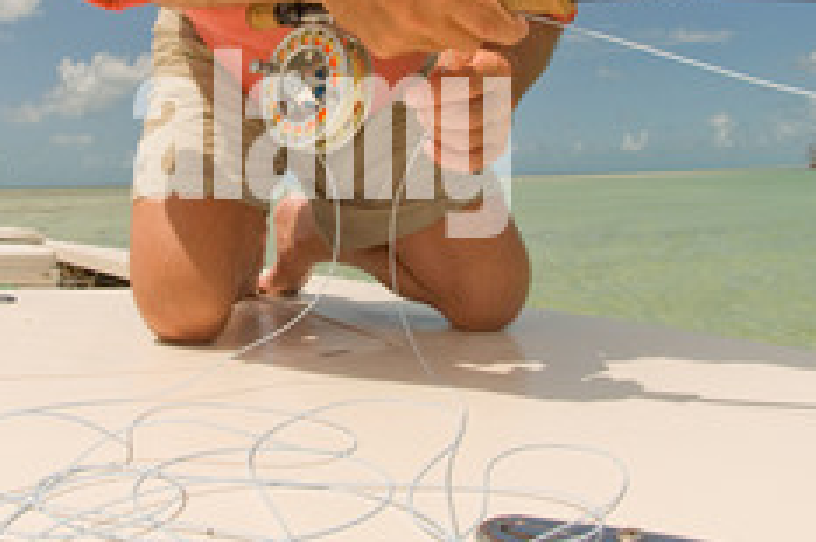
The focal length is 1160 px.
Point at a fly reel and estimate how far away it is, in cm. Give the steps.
Position in the image: (316, 89)
Edges: (299, 148), (334, 26)
Span in the image = sqrt((334 - 299)**2 + (148 - 26)**2) = 127 px
True span ~ 13.1 cm
Distance = focal length * true span / span in the image = 1160 * 13.1 / 127 = 119.7 cm
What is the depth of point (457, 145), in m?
1.336
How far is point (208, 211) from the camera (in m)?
1.420
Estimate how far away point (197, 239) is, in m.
1.375
